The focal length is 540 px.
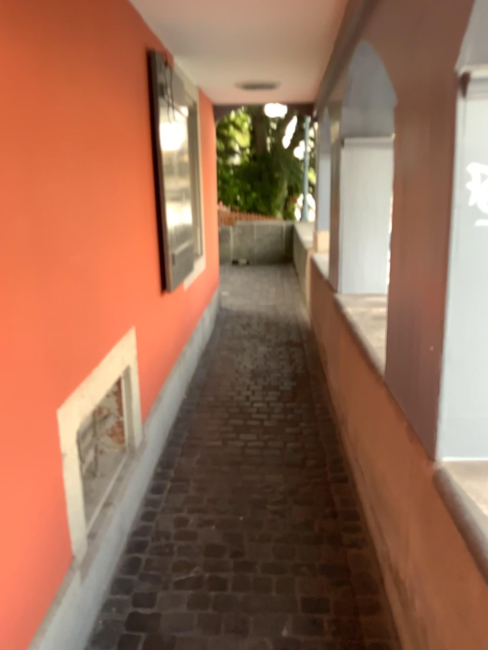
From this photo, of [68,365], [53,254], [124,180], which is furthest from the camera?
[124,180]

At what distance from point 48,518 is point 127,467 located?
2.99 ft

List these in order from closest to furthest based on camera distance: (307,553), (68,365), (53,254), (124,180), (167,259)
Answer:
(53,254), (68,365), (307,553), (124,180), (167,259)

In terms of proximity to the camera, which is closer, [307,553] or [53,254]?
[53,254]

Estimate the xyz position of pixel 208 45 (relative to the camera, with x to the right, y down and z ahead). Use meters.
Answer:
(-0.22, -1.64, 3.17)

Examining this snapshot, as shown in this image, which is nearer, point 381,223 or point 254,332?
point 381,223

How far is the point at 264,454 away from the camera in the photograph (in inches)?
113

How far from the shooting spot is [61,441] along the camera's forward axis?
1.58 meters

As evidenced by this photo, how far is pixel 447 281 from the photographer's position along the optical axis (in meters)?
1.26

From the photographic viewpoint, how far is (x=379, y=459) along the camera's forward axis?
6.49 ft

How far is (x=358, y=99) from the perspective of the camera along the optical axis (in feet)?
10.3

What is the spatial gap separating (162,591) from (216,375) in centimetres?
213

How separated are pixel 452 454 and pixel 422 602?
413mm

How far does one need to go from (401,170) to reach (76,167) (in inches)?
40.3

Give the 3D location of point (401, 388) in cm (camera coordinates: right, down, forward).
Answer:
(49, 21, 169)

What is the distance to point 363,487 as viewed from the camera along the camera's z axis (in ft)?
7.54

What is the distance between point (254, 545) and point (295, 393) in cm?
159

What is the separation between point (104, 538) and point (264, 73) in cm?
341

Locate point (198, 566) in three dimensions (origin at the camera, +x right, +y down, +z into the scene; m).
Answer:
(-0.18, 0.92, 2.04)

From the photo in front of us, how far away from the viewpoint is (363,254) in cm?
333

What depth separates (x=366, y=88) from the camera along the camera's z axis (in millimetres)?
2918

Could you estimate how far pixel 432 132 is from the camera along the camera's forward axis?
1322 mm
